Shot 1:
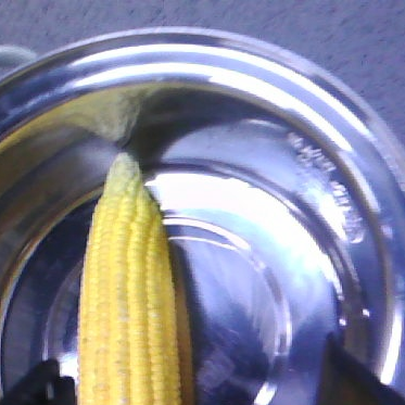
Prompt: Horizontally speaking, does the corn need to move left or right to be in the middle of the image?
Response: right

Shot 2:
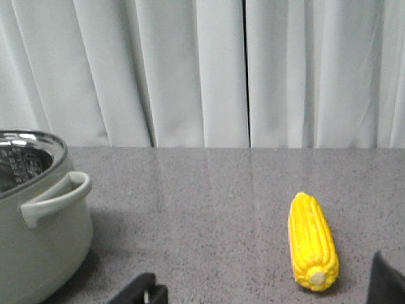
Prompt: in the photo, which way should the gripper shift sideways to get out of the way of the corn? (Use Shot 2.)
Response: left

